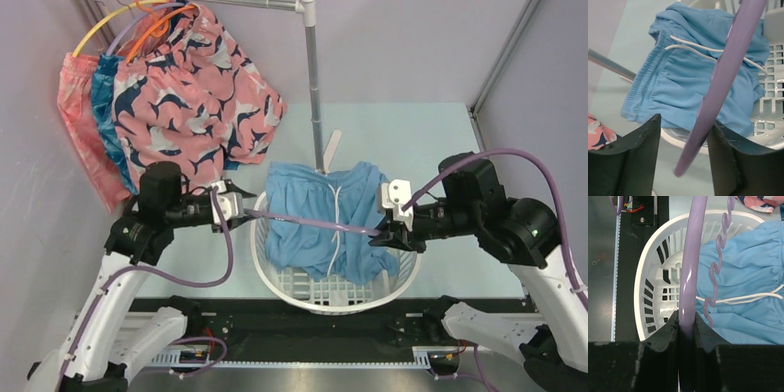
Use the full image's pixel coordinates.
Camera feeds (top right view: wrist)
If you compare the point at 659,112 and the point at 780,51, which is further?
the point at 780,51

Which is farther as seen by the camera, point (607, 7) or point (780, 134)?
point (607, 7)

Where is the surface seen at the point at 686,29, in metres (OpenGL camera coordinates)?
(0.001, 0.167, -0.390)

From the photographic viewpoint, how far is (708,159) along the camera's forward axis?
405 millimetres

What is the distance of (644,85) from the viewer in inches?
12.45

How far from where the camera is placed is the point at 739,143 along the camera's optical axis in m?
0.082

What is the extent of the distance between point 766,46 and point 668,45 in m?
0.250

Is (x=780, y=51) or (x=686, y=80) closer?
(x=686, y=80)

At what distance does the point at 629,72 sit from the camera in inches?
17.08

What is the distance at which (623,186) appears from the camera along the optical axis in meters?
0.063

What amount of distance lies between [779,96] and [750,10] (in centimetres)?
36.5

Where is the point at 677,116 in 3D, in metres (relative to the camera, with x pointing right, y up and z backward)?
(-0.017, -0.037, -0.314)

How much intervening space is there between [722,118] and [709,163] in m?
0.142

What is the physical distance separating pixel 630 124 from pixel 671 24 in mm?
349

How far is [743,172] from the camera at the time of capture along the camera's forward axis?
2.23 inches

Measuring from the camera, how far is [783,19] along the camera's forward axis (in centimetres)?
36.1

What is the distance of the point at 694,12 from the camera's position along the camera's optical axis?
1.287 feet

